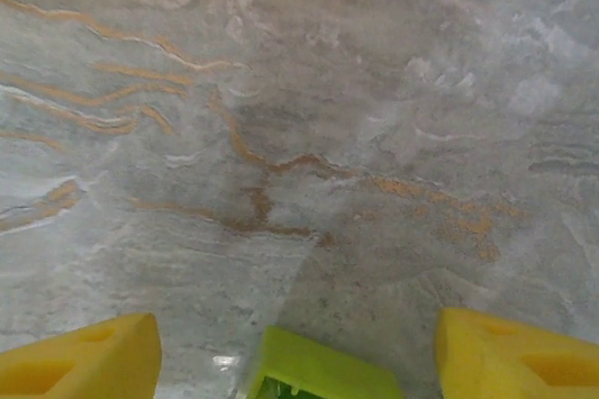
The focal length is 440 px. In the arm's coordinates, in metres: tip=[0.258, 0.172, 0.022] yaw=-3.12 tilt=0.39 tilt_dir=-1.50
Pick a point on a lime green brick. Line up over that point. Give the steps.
Lime green brick: pixel (325, 395)
Going straight down, the gripper lands at: (297, 331)
Offset right in the picture ≈ 0.005 m
Offset up in the picture ≈ -0.007 m
Picture right, in the arm's axes = (cos(yaw), sin(yaw)) = (cos(-3.12), sin(-3.12)) = (-1.000, -0.022)
Picture up, in the arm's axes = (-sin(yaw), cos(yaw)) = (0.022, -1.000)
Move = offset right · picture right + offset up · picture up = 0.005 · (-1.000, -0.022) + (-0.007) · (0.022, -1.000) = (-0.005, 0.007) m
Goal = tip + move = (0.258, 0.172) + (-0.005, 0.007) = (0.253, 0.179) m
Length of the move = √((-0.005)² + 0.007²) = 0.009 m
Lined up to begin with (within 0.02 m)? 0.009 < 0.02, so yes
